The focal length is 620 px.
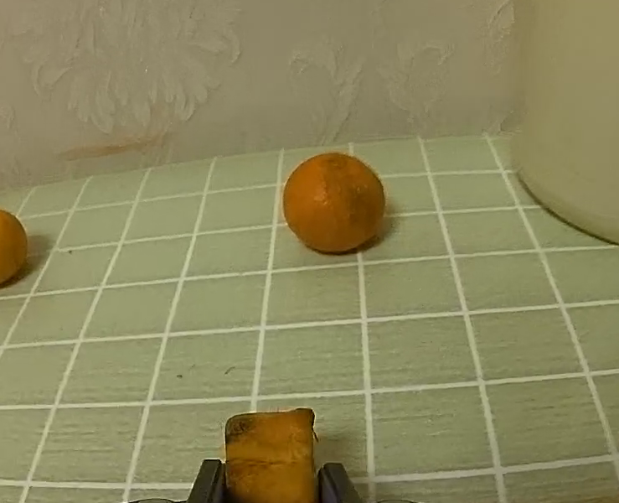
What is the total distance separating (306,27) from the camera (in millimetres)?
331

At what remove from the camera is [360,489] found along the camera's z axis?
0.569 ft

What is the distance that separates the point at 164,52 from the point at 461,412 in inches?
10.12

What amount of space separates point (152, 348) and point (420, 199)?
0.465ft

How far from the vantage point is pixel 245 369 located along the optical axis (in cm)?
21.8

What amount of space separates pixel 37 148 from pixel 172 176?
10.8 centimetres

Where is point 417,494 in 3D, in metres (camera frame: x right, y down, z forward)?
(0.032, 0.069, 0.169)

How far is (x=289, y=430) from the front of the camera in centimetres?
13.2

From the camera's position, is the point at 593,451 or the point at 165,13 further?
the point at 165,13

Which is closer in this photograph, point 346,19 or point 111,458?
point 111,458

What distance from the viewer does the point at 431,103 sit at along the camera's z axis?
0.353m

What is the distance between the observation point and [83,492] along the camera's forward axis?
0.595ft

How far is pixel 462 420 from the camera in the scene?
0.619ft

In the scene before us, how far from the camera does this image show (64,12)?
0.324 meters

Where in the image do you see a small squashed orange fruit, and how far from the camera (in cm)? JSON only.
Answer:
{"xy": [270, 486], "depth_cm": 12.0}

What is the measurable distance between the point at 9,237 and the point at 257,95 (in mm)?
160

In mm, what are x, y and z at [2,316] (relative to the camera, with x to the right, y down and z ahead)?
(-140, 27, 261)

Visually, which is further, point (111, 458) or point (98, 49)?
point (98, 49)
